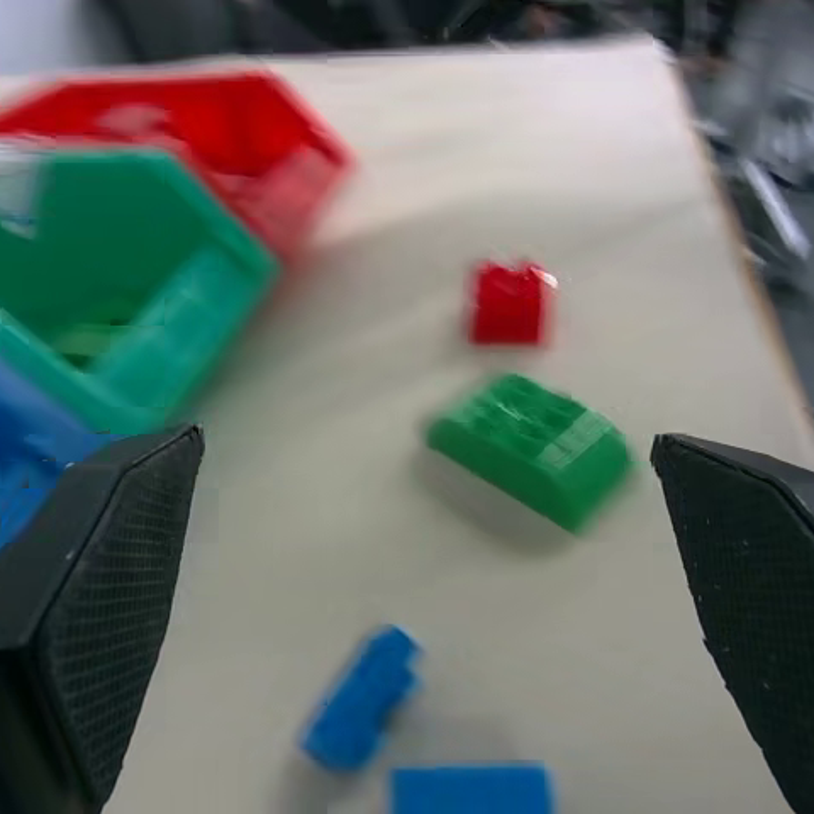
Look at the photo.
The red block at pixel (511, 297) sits 26.2 cm from the camera.
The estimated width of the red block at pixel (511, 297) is 3.0 cm.
